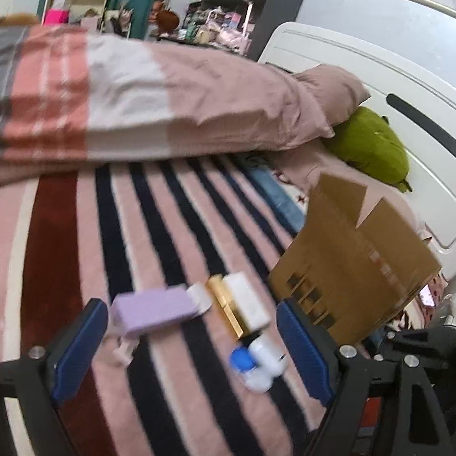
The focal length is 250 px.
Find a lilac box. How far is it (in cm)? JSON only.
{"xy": [138, 313], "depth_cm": 22.7}
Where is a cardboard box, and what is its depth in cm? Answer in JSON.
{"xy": [351, 276], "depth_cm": 20.8}
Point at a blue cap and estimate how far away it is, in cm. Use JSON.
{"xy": [241, 360], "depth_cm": 24.3}
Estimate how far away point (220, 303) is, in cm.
29.8
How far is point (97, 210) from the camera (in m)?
0.369
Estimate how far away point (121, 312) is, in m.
0.220
